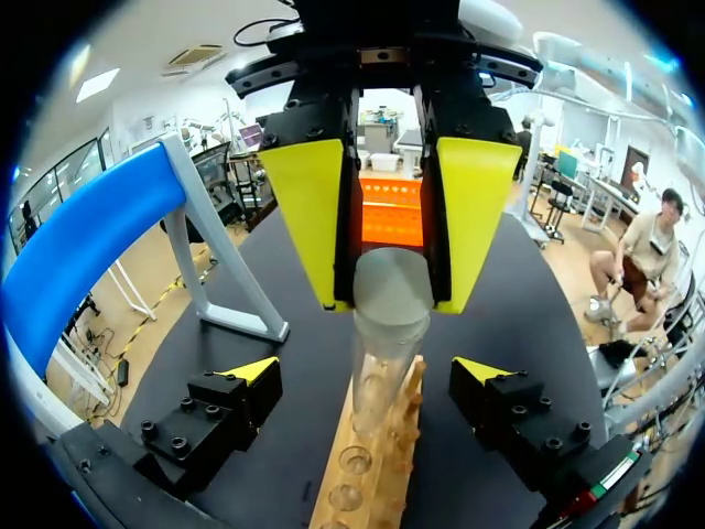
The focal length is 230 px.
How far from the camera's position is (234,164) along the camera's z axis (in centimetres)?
157.6

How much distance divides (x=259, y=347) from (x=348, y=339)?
0.12 meters

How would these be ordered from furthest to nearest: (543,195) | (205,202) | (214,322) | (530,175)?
1. (543,195)
2. (530,175)
3. (214,322)
4. (205,202)

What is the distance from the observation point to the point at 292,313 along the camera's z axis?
32.6 cm

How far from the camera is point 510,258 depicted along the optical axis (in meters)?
0.42

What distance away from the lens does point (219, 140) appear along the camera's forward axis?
1.92m

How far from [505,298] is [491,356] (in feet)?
0.40

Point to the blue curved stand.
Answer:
(78, 255)

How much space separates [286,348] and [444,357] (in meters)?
0.20

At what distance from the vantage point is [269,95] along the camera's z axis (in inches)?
149.20

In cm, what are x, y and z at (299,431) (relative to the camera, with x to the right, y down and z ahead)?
(-6.9, 16.5, 20.2)

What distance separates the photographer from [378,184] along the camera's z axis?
1.661ft

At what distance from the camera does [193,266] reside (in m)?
0.25

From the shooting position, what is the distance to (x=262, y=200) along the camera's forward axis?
7.490 ft

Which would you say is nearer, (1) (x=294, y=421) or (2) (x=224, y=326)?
(1) (x=294, y=421)

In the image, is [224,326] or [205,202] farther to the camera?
[224,326]

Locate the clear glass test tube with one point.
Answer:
(387, 364)

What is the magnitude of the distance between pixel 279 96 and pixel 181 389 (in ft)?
18.68

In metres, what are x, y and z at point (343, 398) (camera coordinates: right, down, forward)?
(-0.023, 0.136, 0.233)
